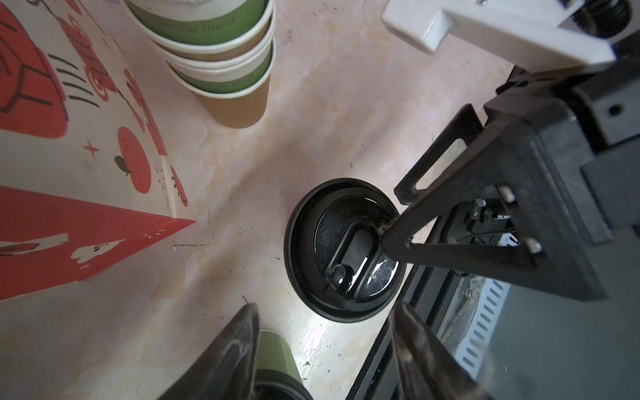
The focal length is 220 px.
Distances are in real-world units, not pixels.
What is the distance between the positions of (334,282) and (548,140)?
0.111 m

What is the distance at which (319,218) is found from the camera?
0.448 feet

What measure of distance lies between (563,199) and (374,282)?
9.6cm

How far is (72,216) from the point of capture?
0.099 meters

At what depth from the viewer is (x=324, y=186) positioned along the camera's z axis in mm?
150

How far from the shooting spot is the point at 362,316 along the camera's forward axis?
143mm

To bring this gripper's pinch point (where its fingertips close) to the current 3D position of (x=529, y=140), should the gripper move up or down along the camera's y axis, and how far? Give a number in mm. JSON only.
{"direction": "up", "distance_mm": 66}

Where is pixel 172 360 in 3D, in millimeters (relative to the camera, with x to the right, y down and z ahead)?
(-145, 153, 215)

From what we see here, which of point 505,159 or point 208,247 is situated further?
point 208,247

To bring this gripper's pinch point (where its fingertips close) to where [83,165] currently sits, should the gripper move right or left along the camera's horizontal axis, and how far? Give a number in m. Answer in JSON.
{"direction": "left", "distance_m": 0.098}

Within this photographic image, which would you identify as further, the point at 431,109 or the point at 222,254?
the point at 431,109

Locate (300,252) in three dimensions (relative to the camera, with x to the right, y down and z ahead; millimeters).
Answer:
(-14, 36, 139)

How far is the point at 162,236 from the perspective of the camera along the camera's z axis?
21.9 centimetres

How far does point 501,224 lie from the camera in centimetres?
29.8

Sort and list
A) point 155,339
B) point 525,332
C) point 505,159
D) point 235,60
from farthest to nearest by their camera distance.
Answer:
point 525,332
point 155,339
point 235,60
point 505,159

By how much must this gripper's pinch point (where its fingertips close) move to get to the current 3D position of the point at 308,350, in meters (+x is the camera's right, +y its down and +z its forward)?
(-0.016, 0.111, 0.147)

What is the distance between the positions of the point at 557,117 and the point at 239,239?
0.249 metres

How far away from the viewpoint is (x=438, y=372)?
6.1cm

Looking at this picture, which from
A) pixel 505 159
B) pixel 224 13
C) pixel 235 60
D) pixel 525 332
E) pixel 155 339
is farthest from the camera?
pixel 525 332

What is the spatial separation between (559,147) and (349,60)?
0.940ft

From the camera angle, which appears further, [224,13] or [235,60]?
[235,60]

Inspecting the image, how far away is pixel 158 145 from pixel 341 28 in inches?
10.59

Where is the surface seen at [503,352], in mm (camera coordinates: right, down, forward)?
(230, 194, 285)

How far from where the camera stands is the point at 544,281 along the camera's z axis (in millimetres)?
87

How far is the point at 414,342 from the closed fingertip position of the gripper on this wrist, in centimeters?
3.8

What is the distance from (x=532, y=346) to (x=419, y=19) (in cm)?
40.4

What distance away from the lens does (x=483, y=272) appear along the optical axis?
4.06 inches
